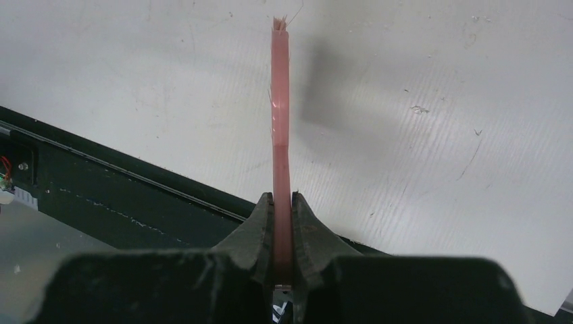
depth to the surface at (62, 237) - 50.5 centimeters
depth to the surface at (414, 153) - 31.1 centimeters
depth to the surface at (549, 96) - 26.7 centimeters
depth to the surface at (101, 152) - 44.3 centimeters
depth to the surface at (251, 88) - 34.8 centimeters
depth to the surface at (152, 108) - 39.4 centimeters
